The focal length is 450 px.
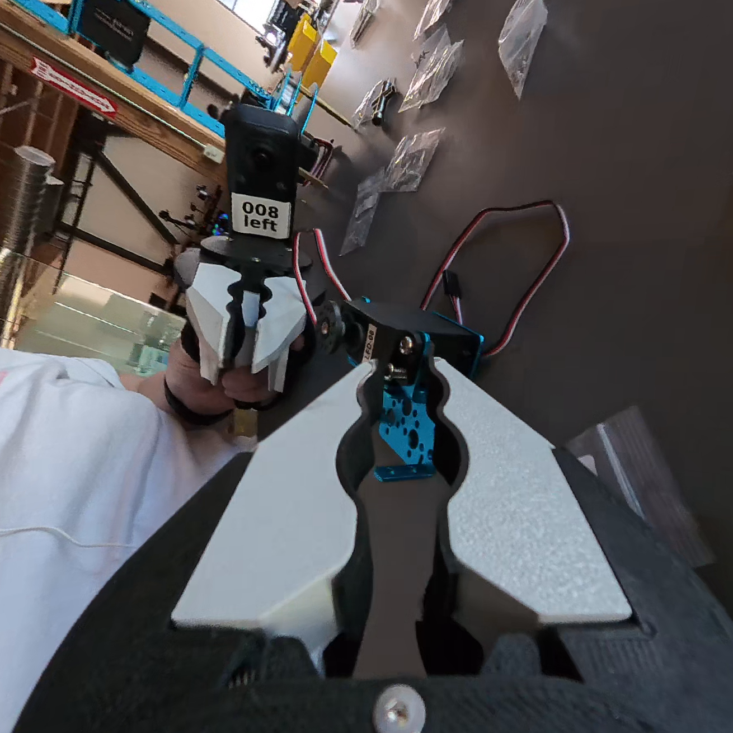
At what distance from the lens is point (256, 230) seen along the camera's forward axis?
1.129 feet

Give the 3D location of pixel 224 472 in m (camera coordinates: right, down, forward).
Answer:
(-0.028, 0.022, 0.092)

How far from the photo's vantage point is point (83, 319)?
13.077ft

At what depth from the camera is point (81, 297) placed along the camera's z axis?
13.384ft

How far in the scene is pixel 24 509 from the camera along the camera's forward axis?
10.70 inches

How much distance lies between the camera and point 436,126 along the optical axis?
307 mm

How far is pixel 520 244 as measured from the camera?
18.5 centimetres

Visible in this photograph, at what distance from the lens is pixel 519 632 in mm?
60

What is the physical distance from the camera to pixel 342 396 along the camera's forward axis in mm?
113

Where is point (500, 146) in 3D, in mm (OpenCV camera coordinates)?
(69, -109, 228)

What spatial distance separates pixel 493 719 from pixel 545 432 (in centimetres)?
10.4

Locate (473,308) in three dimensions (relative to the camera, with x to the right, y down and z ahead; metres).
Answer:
(0.049, -0.025, 0.197)

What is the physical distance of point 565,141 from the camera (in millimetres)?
185
